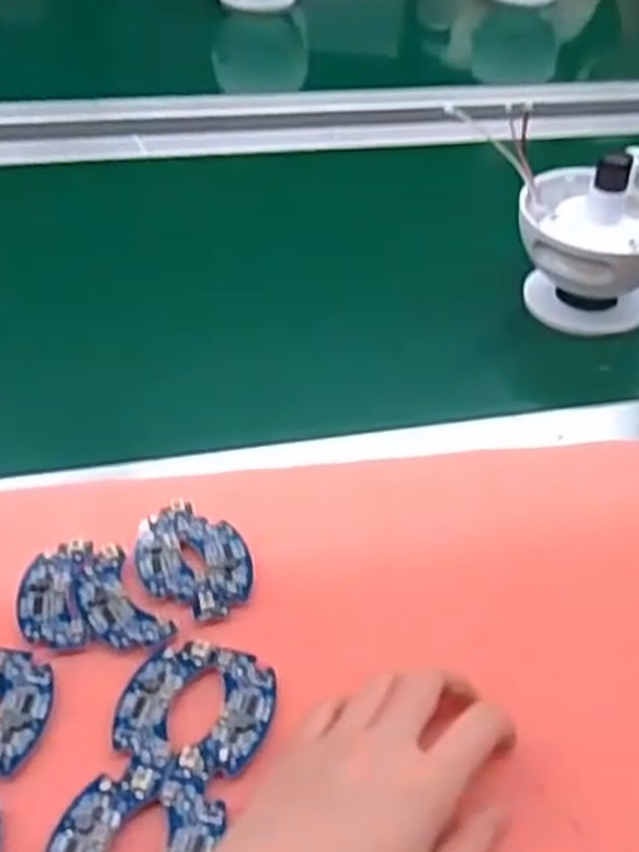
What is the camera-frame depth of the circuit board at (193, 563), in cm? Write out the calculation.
Edges: (137, 534), (251, 591)
Real span across the view ≈ 6.4 cm
Apparent span = √((251 − 137)² + (591 − 534)²) = 127 px
Focal length ≈ 890 px
Depth = focal length × real span / apparent span = 890 × 6.4 / 127 = 44.9 cm
